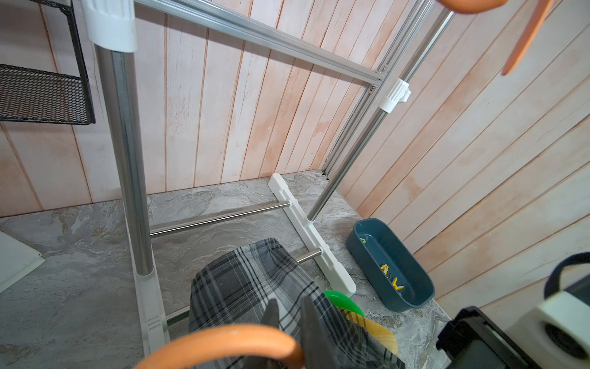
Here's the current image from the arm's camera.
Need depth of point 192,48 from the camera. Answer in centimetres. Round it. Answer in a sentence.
Point 192,48 has a depth from the camera of 37 centimetres.
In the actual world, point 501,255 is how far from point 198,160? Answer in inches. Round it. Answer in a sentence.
The real-world distance between point 501,255 and point 198,160 is approximately 32 inches.
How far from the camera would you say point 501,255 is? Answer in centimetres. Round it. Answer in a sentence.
In camera coordinates, point 501,255 has a depth of 54 centimetres.
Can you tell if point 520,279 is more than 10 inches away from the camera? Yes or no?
yes
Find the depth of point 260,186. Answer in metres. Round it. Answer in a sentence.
Along the camera's viewing axis, point 260,186 is 0.65 metres out.
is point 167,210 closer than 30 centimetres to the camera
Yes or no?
no
